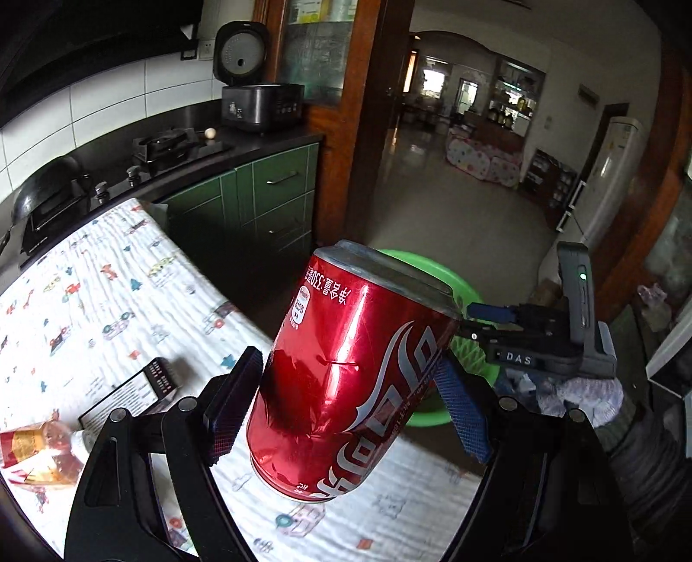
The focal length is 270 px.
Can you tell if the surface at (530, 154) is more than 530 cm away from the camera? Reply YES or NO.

NO

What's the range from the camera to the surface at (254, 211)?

Approximately 86.2 cm

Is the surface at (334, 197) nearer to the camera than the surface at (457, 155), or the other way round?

The surface at (334, 197)

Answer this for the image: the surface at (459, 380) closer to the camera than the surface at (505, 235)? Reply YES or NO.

YES

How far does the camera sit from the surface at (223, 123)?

Approximately 83.8 cm

